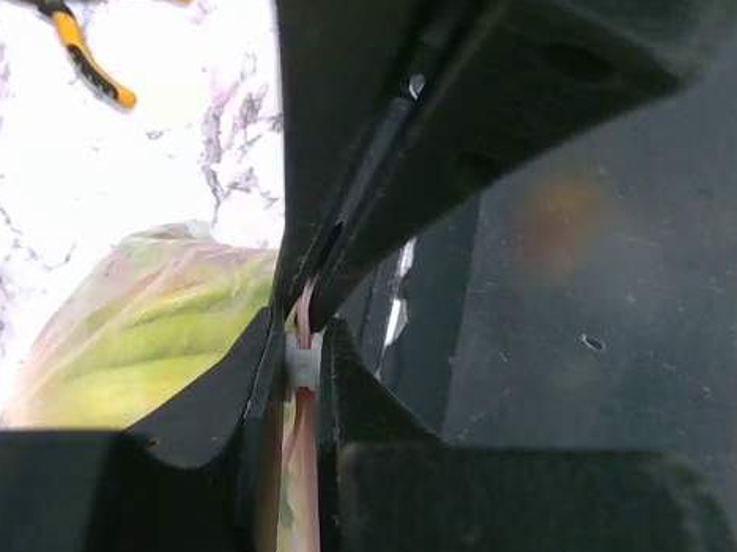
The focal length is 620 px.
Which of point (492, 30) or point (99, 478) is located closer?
point (99, 478)

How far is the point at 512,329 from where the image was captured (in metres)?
0.534

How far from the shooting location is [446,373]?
1.645 ft

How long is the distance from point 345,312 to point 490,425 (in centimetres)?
15.1

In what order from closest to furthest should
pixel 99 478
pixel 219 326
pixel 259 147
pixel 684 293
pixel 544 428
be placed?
pixel 99 478 < pixel 219 326 < pixel 259 147 < pixel 544 428 < pixel 684 293

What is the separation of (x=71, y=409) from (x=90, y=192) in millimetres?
261

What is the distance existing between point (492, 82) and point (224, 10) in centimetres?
47.9

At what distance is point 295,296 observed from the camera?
0.455 ft

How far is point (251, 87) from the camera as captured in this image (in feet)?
1.589

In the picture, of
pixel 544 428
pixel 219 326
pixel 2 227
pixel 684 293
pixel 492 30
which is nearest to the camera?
pixel 492 30

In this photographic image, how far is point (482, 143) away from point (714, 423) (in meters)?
0.621

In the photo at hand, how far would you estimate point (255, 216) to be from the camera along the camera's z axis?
1.526ft

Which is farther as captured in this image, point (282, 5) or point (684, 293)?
point (684, 293)

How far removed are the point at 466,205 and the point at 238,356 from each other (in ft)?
1.476

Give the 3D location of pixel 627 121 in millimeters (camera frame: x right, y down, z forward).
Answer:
(262, -157, 636)

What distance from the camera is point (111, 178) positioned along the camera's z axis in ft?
1.403

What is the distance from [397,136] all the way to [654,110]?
25.53 inches

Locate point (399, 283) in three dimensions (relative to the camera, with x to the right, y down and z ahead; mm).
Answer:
(24, 6, 500)

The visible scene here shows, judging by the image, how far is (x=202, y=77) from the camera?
18.48 inches

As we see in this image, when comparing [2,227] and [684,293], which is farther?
[684,293]

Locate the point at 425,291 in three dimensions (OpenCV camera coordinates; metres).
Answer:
(0.046, 0.012, 0.508)

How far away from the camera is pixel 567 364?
1.800 ft

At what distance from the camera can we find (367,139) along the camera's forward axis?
0.319 feet
